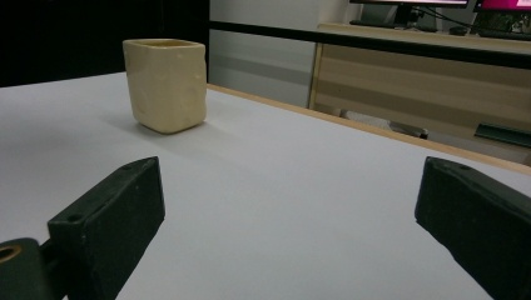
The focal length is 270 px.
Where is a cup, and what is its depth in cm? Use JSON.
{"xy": [167, 85], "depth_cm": 32.3}
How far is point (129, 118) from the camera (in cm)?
40.1
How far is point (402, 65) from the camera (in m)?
1.266
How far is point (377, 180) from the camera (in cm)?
29.2
